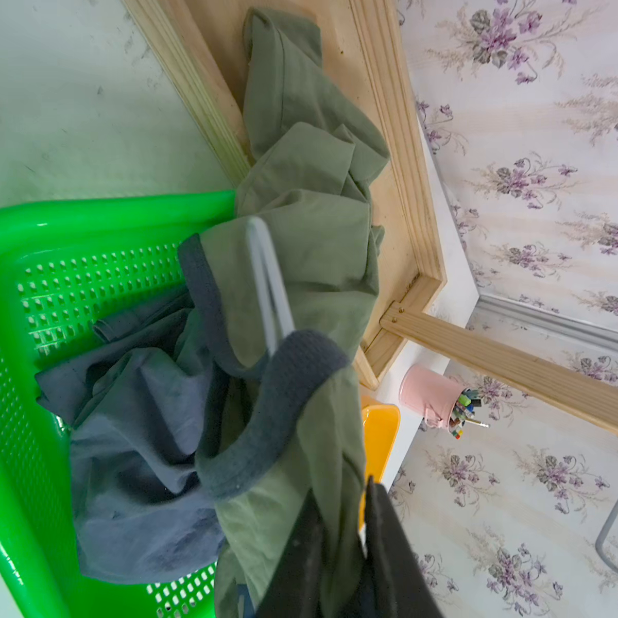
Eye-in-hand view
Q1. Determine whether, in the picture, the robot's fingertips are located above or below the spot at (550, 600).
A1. above

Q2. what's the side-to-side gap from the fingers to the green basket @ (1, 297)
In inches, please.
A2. left: 9.2 in

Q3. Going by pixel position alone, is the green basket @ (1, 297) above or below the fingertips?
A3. above

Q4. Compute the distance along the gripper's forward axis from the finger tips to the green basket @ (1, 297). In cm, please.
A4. about 14.8 cm

